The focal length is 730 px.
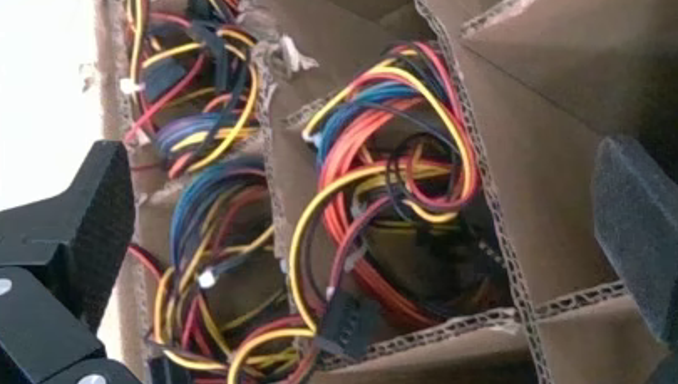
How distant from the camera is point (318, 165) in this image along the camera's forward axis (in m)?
0.26

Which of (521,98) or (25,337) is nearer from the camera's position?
(25,337)

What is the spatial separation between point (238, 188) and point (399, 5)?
0.14 m

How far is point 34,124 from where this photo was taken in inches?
14.77

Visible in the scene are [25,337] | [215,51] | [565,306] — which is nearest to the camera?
[25,337]

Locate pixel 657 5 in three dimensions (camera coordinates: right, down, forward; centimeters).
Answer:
(11.1, -6.5, 25.3)

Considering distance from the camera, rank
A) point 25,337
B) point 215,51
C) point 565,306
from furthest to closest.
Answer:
point 215,51, point 565,306, point 25,337

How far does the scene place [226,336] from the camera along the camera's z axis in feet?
1.07

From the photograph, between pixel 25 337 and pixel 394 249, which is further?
pixel 394 249

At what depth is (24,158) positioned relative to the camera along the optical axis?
0.38 m

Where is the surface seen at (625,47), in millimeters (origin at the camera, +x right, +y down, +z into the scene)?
(109, -55, 277)

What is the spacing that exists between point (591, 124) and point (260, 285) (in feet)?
0.55

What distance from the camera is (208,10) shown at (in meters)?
0.32

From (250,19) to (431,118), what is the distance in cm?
10.3

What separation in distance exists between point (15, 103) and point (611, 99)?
0.31 metres

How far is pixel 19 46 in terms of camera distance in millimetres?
402

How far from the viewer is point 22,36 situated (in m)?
0.40

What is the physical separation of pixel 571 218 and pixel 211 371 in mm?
140

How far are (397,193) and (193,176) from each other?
4.00 inches

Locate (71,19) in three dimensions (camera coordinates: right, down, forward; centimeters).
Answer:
(-13.9, -8.9, 36.5)

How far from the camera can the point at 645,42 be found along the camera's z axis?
0.28 meters

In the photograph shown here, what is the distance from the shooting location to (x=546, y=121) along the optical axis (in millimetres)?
288

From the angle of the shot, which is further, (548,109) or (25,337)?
(548,109)
